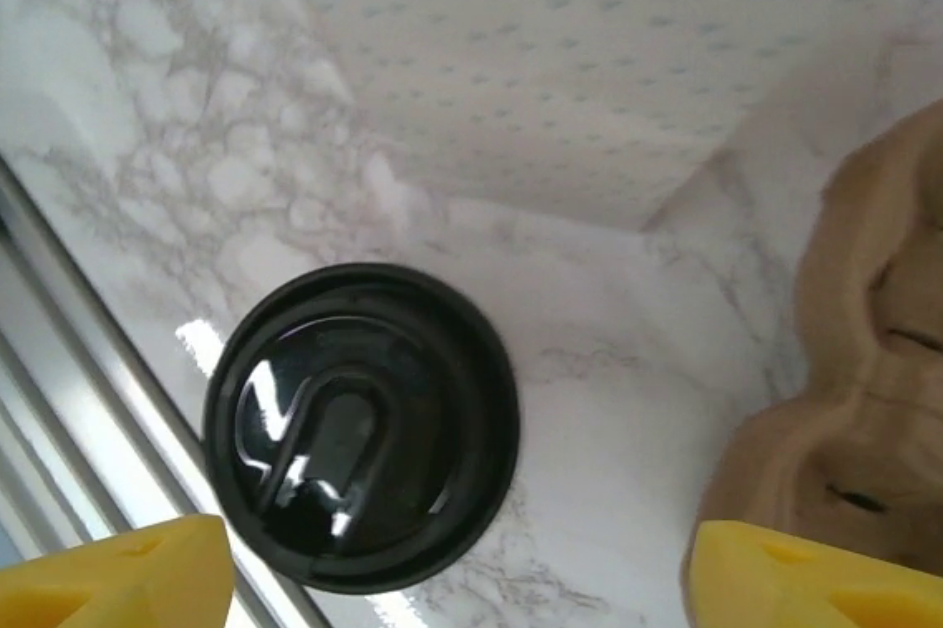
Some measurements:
Compute the lateral displacement of the brown pulp cup carrier from the center of the fingertips. In centimetres, please.
right: 13.9

Looking down the gripper's axis, how far ahead of the tips is the brown pulp cup carrier in centimetres?
10.8

